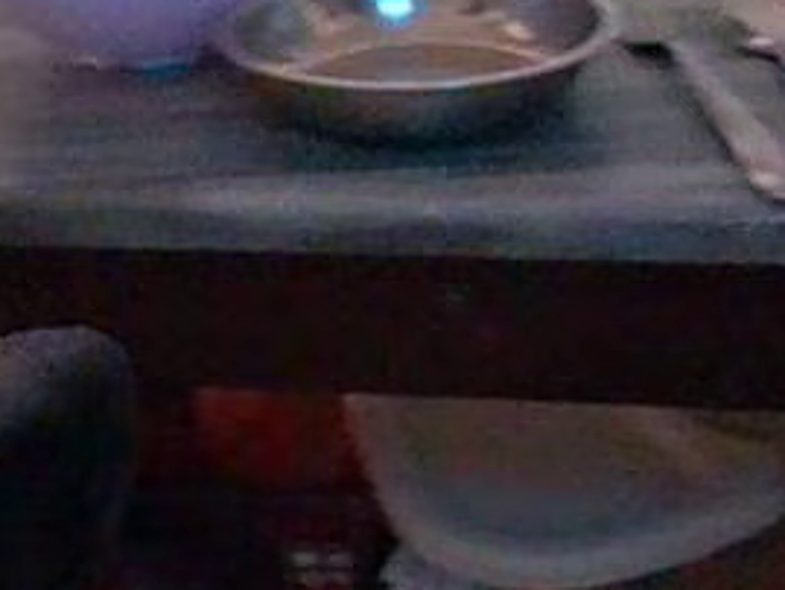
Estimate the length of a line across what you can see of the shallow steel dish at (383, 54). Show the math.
True span ≈ 12.7 cm
Edges: (223, 54), (593, 54)
Span in pixels = 593 - 223 = 370 px
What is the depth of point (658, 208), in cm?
36.1
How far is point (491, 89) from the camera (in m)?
0.368
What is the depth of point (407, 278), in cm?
37.3
